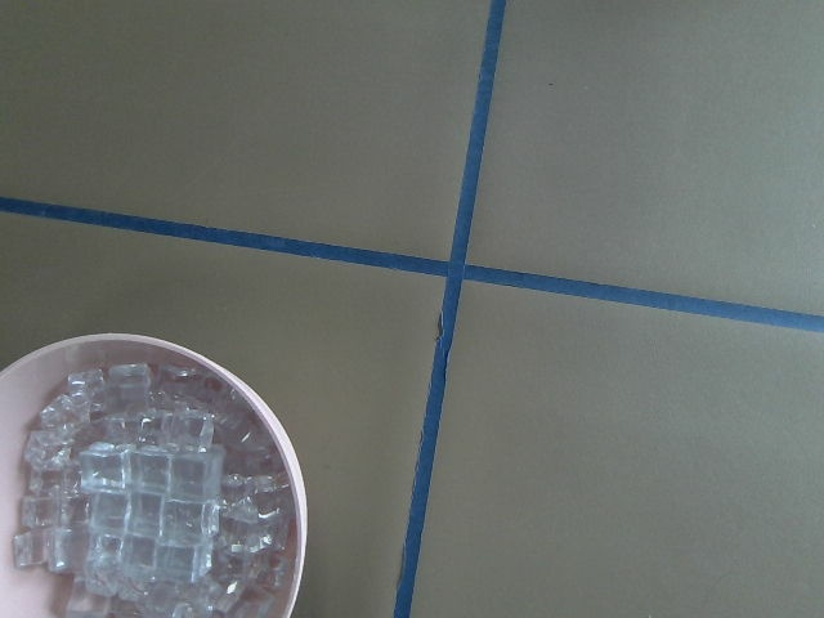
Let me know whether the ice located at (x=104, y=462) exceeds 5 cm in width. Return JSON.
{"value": false}
